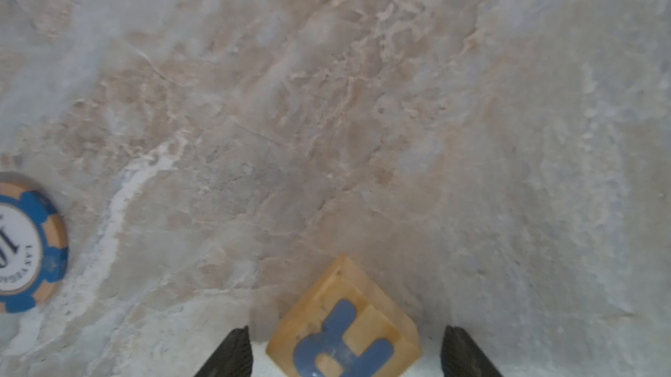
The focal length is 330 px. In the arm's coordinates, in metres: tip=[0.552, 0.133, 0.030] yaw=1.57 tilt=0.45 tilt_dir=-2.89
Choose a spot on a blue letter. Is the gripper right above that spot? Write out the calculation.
Blue letter: at (342, 351)
Going straight down, the gripper lands at: (340, 349)
Offset right in the image ≈ 0.002 m
Offset up in the image ≈ 0.005 m
Image right, in the arm's axes = (cos(yaw), sin(yaw)) = (cos(1.57), sin(1.57)) = (0.001, 1.000)
Image up, in the arm's axes = (-sin(yaw), cos(yaw)) = (-1.000, 0.001)
Move = offset right * image right + offset up * image up = 0.002 * (0.001, 1.000) + 0.005 * (-1.000, 0.001) = (-0.005, 0.002) m
New position = tip + move = (0.552, 0.133) + (-0.005, 0.002) = (0.547, 0.135) m
Length of the move = sqrt((-0.005)^2 + 0.002^2) = 0.005 m
Lined up (within 0.02 m)? 0.005 < 0.02, so yes
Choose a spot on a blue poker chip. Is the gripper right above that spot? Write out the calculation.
Blue poker chip: at (7, 241)
Going straight down, the gripper lands at: (340, 349)
Offset right in the image ≈ -0.108 m
Offset up in the image ≈ 0.025 m
Image right, in the arm's axes = (cos(yaw), sin(yaw)) = (cos(1.57), sin(1.57)) = (0.001, 1.000)
Image up, in the arm's axes = (-sin(yaw), cos(yaw)) = (-1.000, 0.001)
Move = offset right * image right + offset up * image up = -0.108 * (0.001, 1.000) + 0.025 * (-1.000, 0.001) = (-0.025, -0.108) m
New position = tip + move = (0.552, 0.133) + (-0.025, -0.108) = (0.527, 0.025) m
Length of the move = sqrt((-0.025)^2 + (-0.108)^2) = 0.111 m
Lined up (within 0.02 m)? 0.111 >= 0.02, so no
